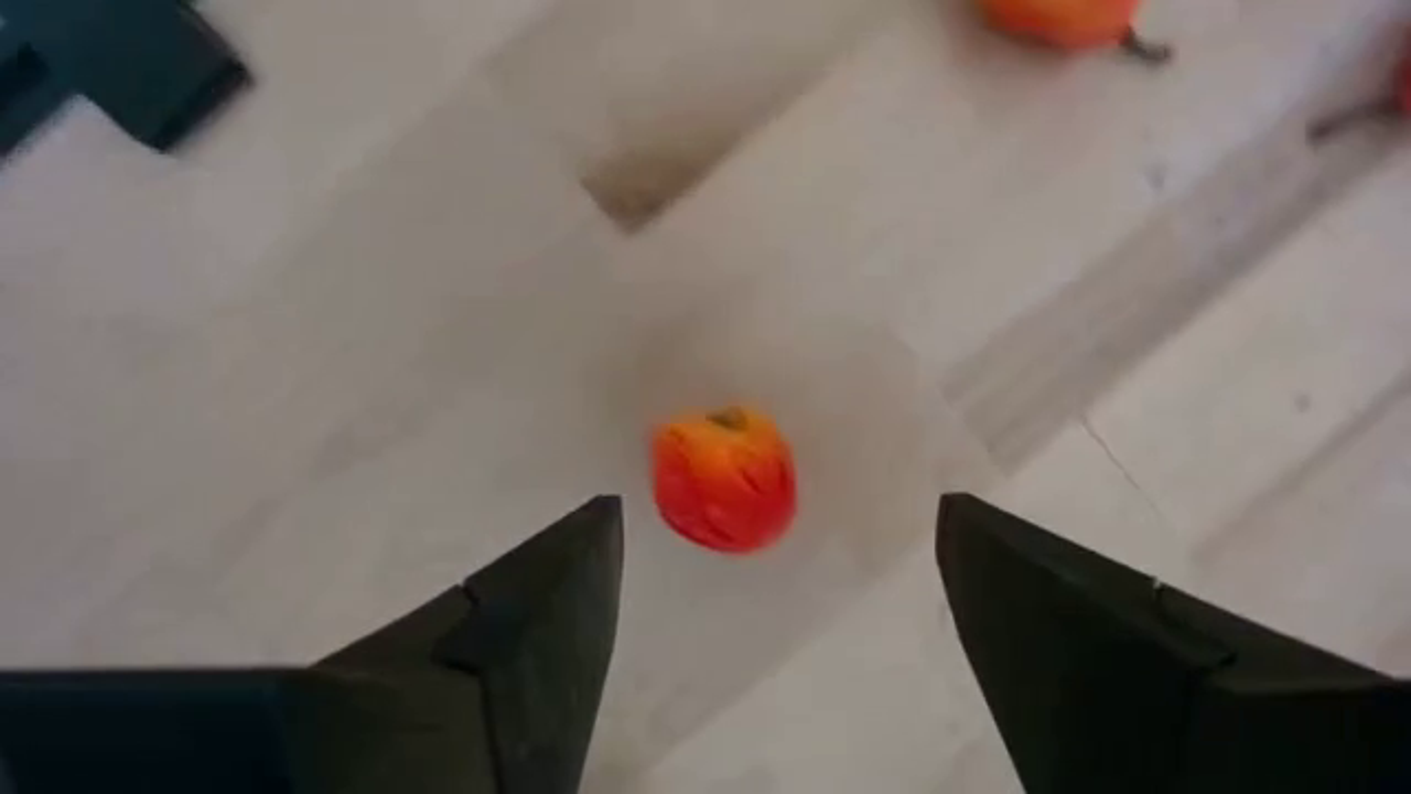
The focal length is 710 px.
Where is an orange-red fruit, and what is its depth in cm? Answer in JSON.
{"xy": [724, 477], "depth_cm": 13.3}
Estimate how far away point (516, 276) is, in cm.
15.1
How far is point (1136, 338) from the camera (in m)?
0.159
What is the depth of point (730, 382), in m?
0.156
